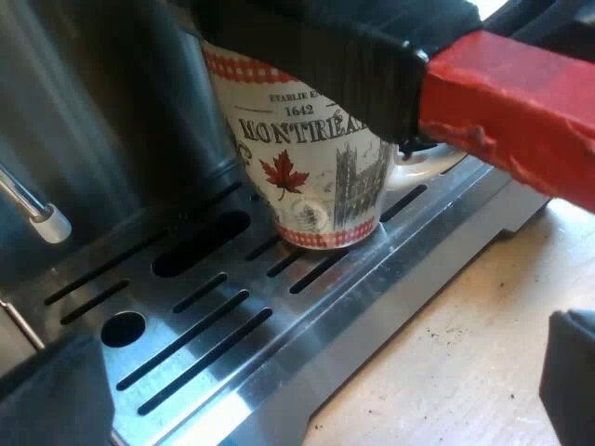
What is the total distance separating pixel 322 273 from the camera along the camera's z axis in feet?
0.835

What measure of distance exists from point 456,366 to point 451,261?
0.052m

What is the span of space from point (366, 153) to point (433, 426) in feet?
0.428

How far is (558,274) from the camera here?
12.36 inches

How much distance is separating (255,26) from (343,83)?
29mm

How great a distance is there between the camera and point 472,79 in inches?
4.06

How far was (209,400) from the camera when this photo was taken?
0.212m

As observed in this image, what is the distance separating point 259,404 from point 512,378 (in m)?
0.129

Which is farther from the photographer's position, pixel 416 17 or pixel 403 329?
pixel 403 329

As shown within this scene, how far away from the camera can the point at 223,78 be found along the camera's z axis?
7.05 inches

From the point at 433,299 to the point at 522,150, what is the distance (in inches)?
8.43

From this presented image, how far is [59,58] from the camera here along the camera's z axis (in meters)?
0.229

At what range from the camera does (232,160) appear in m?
0.318

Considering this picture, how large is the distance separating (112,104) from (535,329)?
0.233 metres

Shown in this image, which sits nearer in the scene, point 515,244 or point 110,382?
point 110,382

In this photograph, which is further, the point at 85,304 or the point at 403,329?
the point at 403,329

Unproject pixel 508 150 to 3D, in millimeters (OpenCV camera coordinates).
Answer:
(37, -16, 103)

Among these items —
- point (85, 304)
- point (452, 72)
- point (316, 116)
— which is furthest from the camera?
point (85, 304)

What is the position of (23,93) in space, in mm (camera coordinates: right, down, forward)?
(-112, -57, 226)

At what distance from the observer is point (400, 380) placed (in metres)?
0.273

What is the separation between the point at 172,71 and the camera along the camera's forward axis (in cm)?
26.9

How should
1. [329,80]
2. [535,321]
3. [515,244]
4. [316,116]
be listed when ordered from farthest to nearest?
[515,244] → [535,321] → [316,116] → [329,80]

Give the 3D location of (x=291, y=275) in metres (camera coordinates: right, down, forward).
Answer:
(-0.006, 0.017, 0.254)
